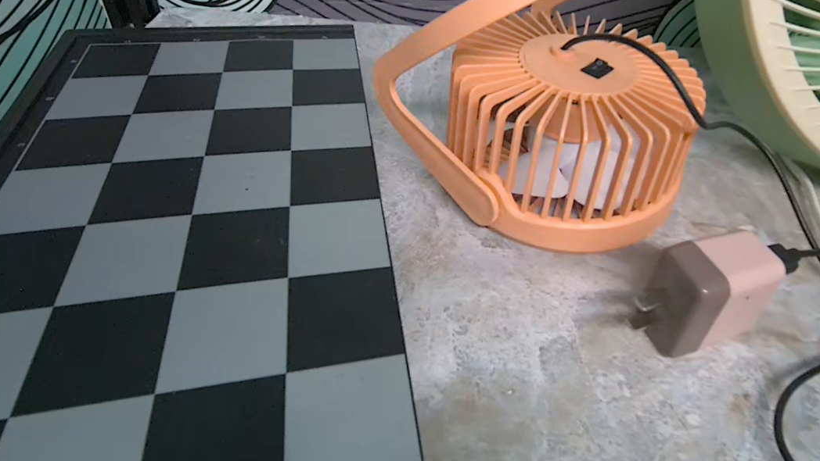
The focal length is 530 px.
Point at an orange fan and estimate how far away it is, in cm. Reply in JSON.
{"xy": [558, 161], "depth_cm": 22.5}
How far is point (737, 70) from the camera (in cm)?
27.3
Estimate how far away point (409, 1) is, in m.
0.46
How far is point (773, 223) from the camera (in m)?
0.28
